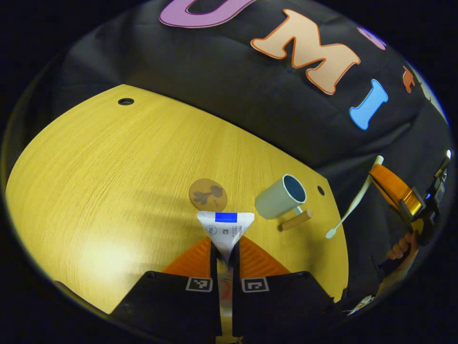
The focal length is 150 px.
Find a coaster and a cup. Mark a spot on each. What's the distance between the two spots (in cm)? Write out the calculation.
Coaster: at (207, 192), depth ≈ 31.2 cm
Cup: at (282, 198), depth ≈ 28.1 cm
Offset in the image plane ≈ 14.8 cm
Depth offset = 31.2 − 28.1 = 3.1 cm
Total distance = √(offset in the image plane² + depth offset²) = √(14.8² + 3.1²) = 15.1 cm
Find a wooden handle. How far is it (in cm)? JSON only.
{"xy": [296, 220], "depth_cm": 28.6}
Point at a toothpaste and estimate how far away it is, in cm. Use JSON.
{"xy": [224, 225], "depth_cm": 11.1}
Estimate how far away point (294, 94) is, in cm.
40.5
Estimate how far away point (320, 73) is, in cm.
31.7
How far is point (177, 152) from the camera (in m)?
0.344
